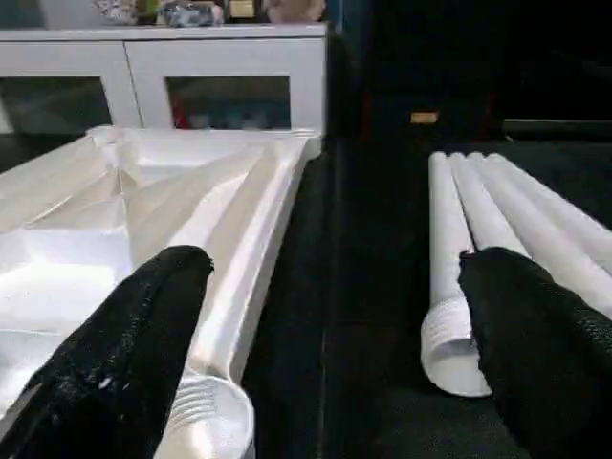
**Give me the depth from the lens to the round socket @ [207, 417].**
~23.9 cm

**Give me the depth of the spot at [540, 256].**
~36.5 cm

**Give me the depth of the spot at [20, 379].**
~27.9 cm

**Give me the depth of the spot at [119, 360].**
~6.4 cm

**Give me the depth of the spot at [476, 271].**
~8.9 cm

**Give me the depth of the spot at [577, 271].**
~32.3 cm

